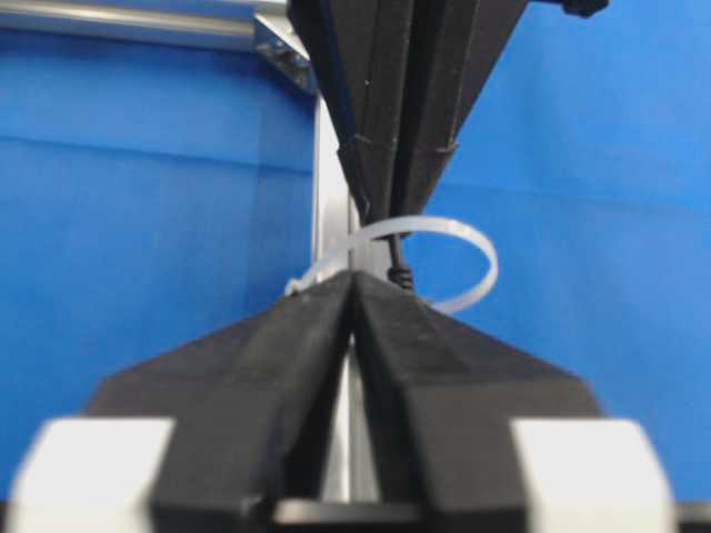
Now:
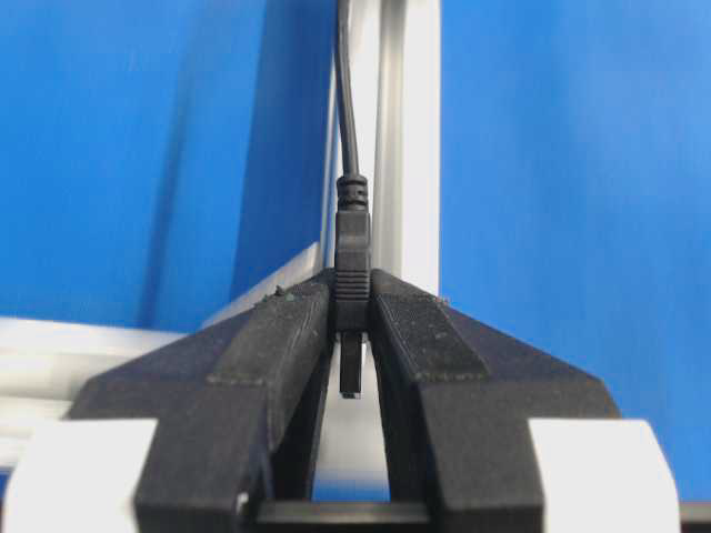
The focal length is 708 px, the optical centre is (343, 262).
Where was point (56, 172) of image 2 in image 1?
out of view
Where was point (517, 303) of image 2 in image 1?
out of view
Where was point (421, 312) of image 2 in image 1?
on the gripper
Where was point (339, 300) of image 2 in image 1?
moved
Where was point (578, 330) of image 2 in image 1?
out of view
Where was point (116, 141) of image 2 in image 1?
out of view
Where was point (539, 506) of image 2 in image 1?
on the gripper
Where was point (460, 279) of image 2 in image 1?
out of view
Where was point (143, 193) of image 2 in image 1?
out of view
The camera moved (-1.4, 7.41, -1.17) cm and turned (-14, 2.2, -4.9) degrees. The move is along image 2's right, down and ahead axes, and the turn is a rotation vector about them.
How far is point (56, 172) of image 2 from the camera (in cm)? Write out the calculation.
Same point in image 1: out of view, so can't triangulate
Depth by eye ~ 20.2 cm
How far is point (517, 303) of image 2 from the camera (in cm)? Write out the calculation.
Same point in image 1: out of view, so can't triangulate
Depth by eye ~ 21.6 cm
